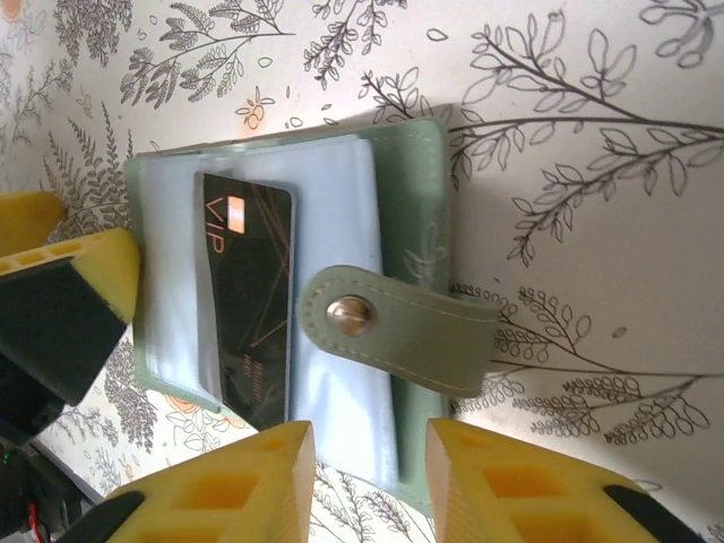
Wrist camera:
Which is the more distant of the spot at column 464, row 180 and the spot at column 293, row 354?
The spot at column 293, row 354 is deeper.
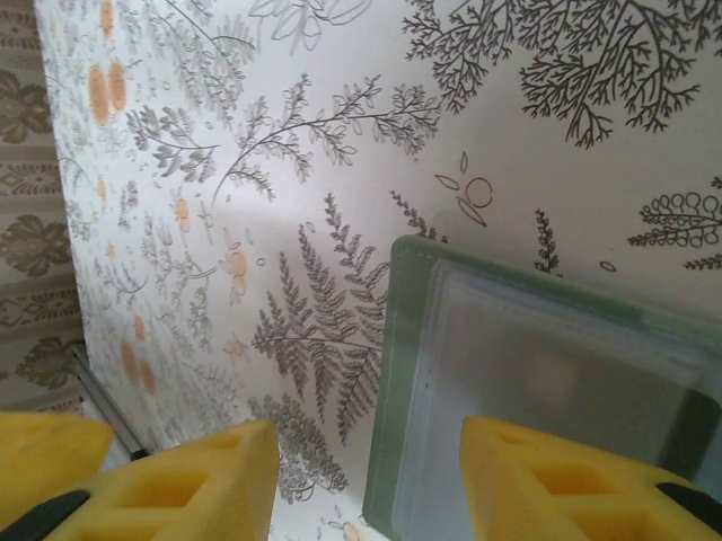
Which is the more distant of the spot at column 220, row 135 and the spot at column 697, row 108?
The spot at column 220, row 135 is deeper.
